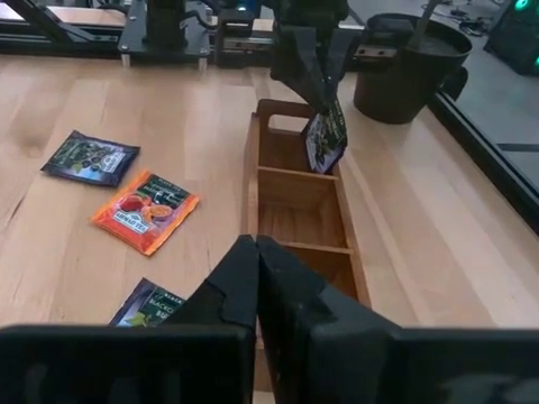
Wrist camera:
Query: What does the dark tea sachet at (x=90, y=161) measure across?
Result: It measures about 76 millimetres.
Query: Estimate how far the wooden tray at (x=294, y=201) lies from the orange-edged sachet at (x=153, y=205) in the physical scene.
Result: Roughly 126 millimetres.
